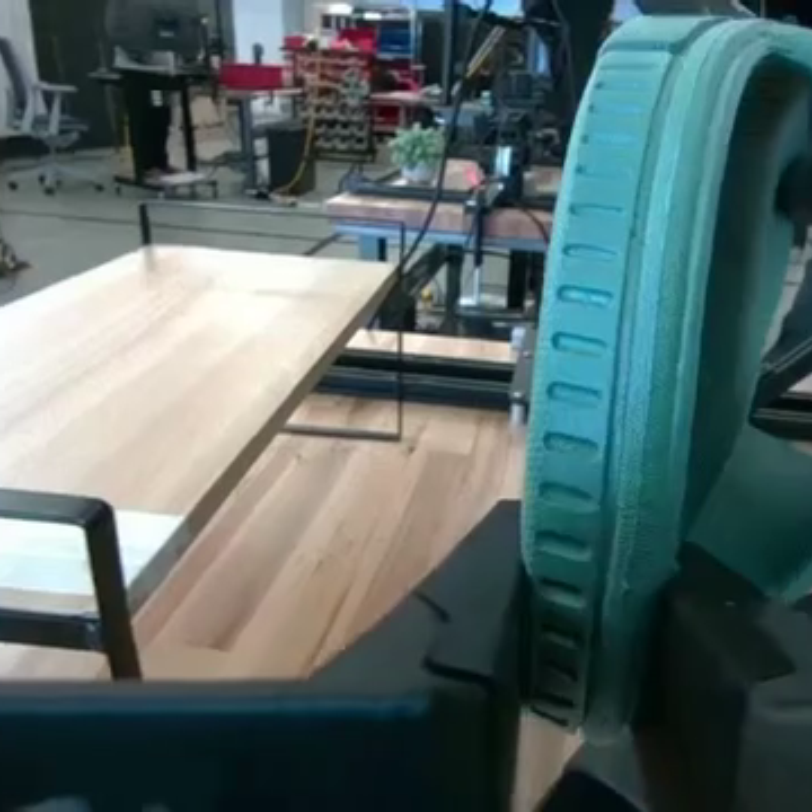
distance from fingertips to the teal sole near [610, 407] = 3.5 cm
